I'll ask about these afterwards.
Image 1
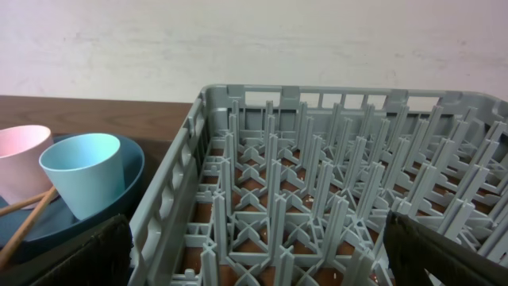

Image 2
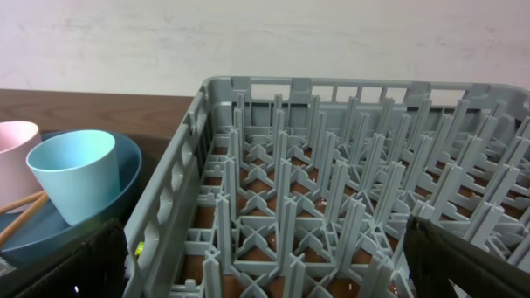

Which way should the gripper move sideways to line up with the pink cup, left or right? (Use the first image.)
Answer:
left
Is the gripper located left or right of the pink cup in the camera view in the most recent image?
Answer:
right
